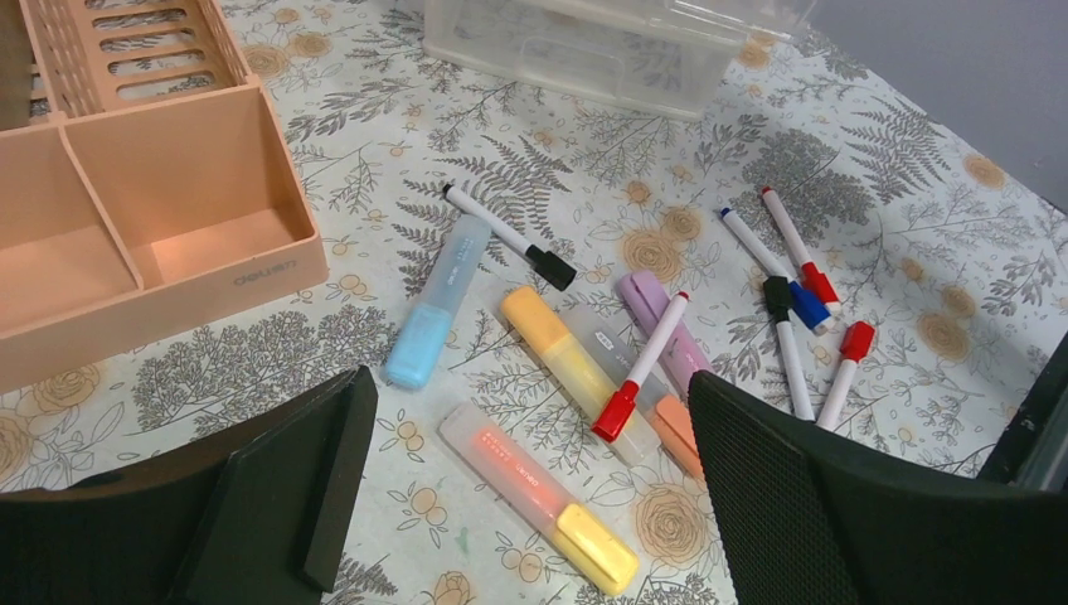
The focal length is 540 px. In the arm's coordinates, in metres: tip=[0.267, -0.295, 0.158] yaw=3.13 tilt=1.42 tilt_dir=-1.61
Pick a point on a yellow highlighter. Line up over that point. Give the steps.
Yellow highlighter: pixel (535, 494)
Spot straight below the gripper: (474, 493)
Gap right in the picture: about 0.029 m
Gap up in the picture: about -0.002 m
Picture right, in the arm's axes = (cos(yaw), sin(yaw)) = (cos(3.13), sin(3.13)) = (-1.000, 0.012)
Picture up, in the arm's axes = (-sin(yaw), cos(yaw)) = (-0.012, -1.000)
Move = gap right * picture right + gap up * picture up = 0.029 * (-1.000, 0.012) + (-0.002) * (-0.012, -1.000) = (-0.029, 0.002) m
New position = tip + move = (0.267, -0.295) + (-0.029, 0.002) = (0.238, -0.293) m
Distance to move = sqrt((-0.029)^2 + 0.002^2) = 0.029 m
Lined up already (within 0.02 m)? 0.029 >= 0.02, so no
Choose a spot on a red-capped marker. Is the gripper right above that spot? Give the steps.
Red-capped marker: pixel (858, 339)
Spot straight below the gripper: (474, 493)
Gap right in the picture: about 0.244 m
Gap up in the picture: about 0.106 m
Picture right, in the arm's axes = (cos(yaw), sin(yaw)) = (cos(3.13), sin(3.13)) = (-1.000, 0.012)
Picture up, in the arm's axes = (-sin(yaw), cos(yaw)) = (-0.012, -1.000)
Move = gap right * picture right + gap up * picture up = 0.244 * (-1.000, 0.012) + 0.106 * (-0.012, -1.000) = (-0.245, -0.103) m
New position = tip + move = (0.267, -0.295) + (-0.245, -0.103) = (0.022, -0.398) m
Distance to move = sqrt((-0.245)^2 + (-0.103)^2) = 0.266 m
Lined up (within 0.02 m)? 0.266 >= 0.02, so no
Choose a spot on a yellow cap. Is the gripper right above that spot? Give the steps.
Yellow cap: pixel (587, 542)
Spot straight below the gripper: (474, 493)
Gap right in the picture: about 0.053 m
Gap up in the picture: about -0.023 m
Picture right, in the arm's axes = (cos(yaw), sin(yaw)) = (cos(3.13), sin(3.13)) = (-1.000, 0.012)
Picture up, in the arm's axes = (-sin(yaw), cos(yaw)) = (-0.012, -1.000)
Move = gap right * picture right + gap up * picture up = 0.053 * (-1.000, 0.012) + (-0.023) * (-0.012, -1.000) = (-0.053, 0.024) m
New position = tip + move = (0.267, -0.295) + (-0.053, 0.024) = (0.214, -0.271) m
Distance to move = sqrt((-0.053)^2 + 0.024^2) = 0.058 m
Lined up (within 0.02 m)? 0.058 >= 0.02, so no
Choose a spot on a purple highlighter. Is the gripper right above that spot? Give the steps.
Purple highlighter: pixel (639, 286)
Spot straight below the gripper: (474, 493)
Gap right in the picture: about 0.091 m
Gap up in the picture: about 0.123 m
Picture right, in the arm's axes = (cos(yaw), sin(yaw)) = (cos(3.13), sin(3.13)) = (-1.000, 0.012)
Picture up, in the arm's axes = (-sin(yaw), cos(yaw)) = (-0.012, -1.000)
Move = gap right * picture right + gap up * picture up = 0.091 * (-1.000, 0.012) + 0.123 * (-0.012, -1.000) = (-0.092, -0.122) m
New position = tip + move = (0.267, -0.295) + (-0.092, -0.122) = (0.175, -0.417) m
Distance to move = sqrt((-0.092)^2 + (-0.122)^2) = 0.153 m
Lined up (within 0.02 m)? 0.153 >= 0.02, so no
